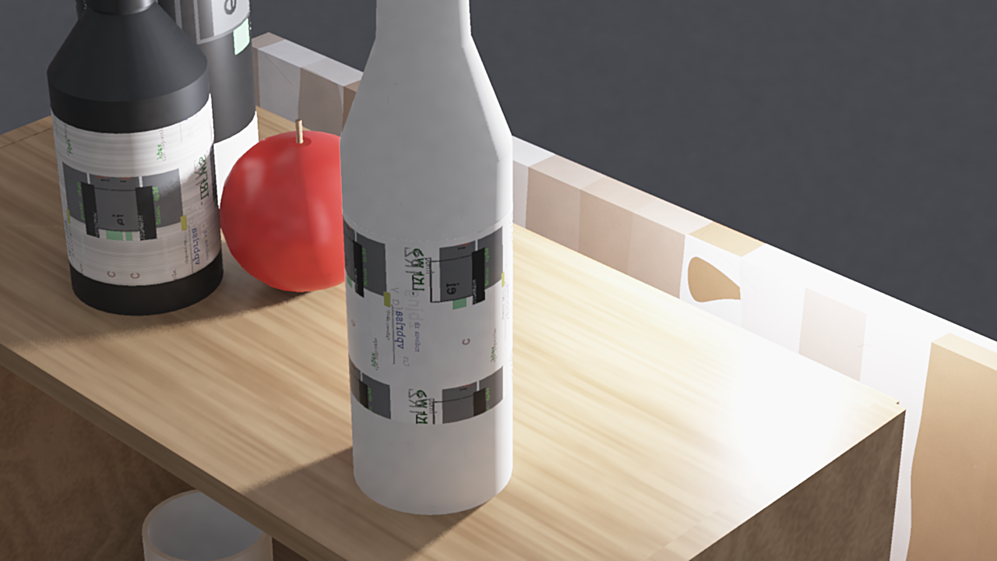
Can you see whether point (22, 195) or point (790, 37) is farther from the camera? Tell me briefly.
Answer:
Looks like point (790, 37).
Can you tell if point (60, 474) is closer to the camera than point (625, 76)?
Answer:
Yep.
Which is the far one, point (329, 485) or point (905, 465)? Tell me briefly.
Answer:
Farther: point (905, 465)
